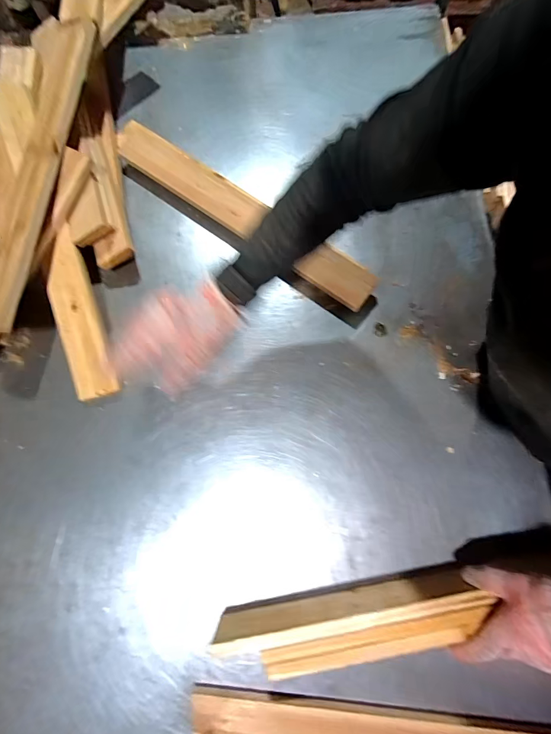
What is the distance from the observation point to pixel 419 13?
0.648 metres

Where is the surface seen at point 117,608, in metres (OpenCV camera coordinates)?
(-0.203, 0.309, 0.425)

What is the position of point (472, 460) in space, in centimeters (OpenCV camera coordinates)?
(27.5, 13.1, 46.4)

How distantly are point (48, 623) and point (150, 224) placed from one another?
23.42 inches

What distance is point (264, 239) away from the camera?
0.338m

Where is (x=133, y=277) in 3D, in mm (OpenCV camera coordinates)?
(-232, -146, 542)

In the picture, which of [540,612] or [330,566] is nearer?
[540,612]

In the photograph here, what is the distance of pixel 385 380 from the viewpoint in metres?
0.494

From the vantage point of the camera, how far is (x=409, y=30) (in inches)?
25.28

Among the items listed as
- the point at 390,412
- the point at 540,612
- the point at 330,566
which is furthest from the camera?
the point at 390,412

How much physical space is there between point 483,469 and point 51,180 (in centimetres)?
74.2

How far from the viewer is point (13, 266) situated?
44.2cm

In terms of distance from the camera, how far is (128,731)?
0.393 m

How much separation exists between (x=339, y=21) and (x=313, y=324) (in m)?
0.642

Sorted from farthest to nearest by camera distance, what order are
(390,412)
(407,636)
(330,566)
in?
1. (390,412)
2. (330,566)
3. (407,636)

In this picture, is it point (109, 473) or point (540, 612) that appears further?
point (109, 473)

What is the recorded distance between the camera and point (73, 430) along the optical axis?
19.02 inches

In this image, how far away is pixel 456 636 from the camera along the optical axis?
0.363 m

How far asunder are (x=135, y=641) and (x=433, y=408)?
49.7cm

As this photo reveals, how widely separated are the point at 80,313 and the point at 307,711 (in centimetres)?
58.9

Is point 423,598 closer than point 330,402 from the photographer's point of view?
Yes

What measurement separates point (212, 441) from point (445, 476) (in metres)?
0.328

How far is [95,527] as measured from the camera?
447 mm
